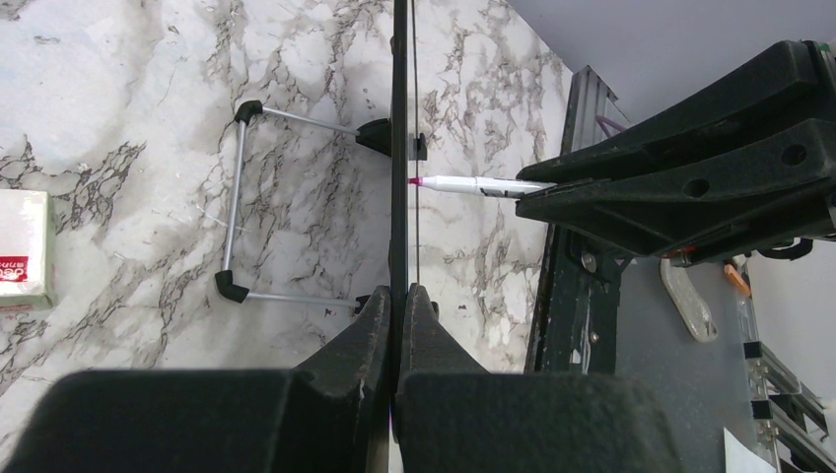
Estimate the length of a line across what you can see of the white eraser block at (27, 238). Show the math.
Physical span ≈ 6.0 cm
Opposite edges: (27, 190), (27, 309)
Apparent span = 309 − 190 = 119 px
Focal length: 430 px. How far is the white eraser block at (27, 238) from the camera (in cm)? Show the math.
Depth = focal length × physical span / apparent span = 430 × 6.0 / 119 = 21.7 cm
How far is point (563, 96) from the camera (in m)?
0.677
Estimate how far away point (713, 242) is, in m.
0.211
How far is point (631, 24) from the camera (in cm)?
67.8
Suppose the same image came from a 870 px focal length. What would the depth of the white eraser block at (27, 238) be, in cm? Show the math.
Depth = focal length × physical span / apparent span = 870 × 6.0 / 119 = 43.9 cm
